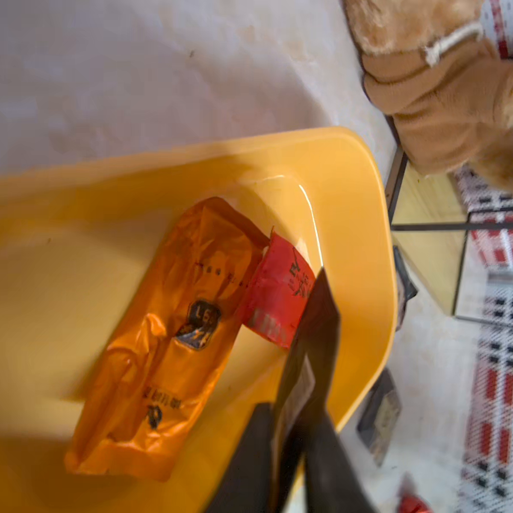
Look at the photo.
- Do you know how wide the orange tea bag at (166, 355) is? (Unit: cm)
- about 5.8 cm
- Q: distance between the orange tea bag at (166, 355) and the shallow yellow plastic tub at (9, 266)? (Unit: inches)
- about 2.9 in
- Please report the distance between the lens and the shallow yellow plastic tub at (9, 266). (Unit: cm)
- about 11.8 cm
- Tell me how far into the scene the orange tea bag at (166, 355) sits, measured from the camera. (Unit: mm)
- about 146 mm
